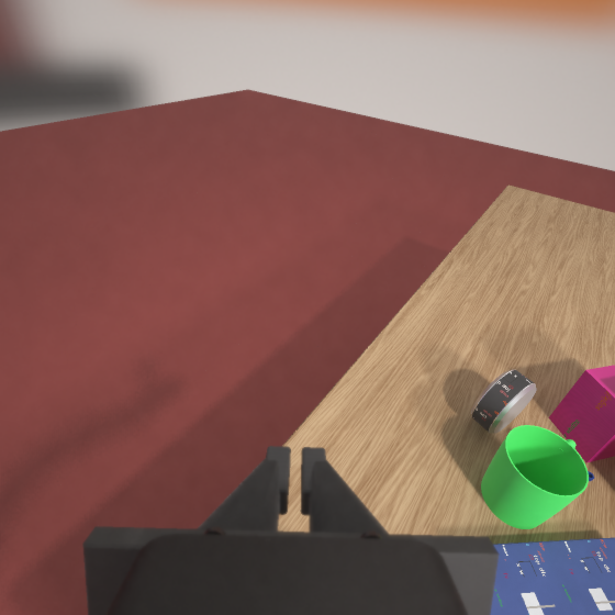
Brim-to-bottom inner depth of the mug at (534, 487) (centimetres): 8 centimeters
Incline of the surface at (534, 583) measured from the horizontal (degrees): 0°
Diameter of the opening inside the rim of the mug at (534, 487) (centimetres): 7 centimeters
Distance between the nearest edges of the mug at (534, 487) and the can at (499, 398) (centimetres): 3 centimeters
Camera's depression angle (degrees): 39°
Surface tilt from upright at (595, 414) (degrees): 0°
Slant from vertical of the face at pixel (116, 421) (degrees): 90°
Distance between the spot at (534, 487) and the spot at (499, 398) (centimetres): 12 centimeters
